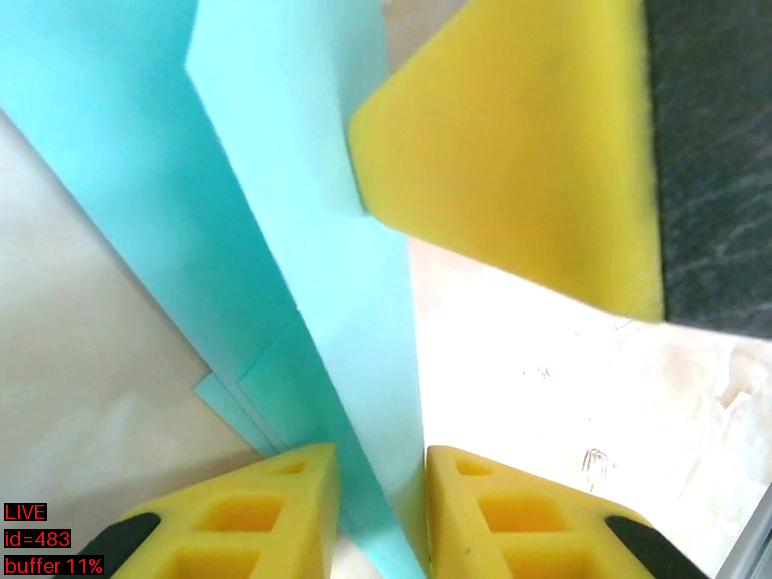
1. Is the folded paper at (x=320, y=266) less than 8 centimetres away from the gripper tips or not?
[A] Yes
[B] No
[A]
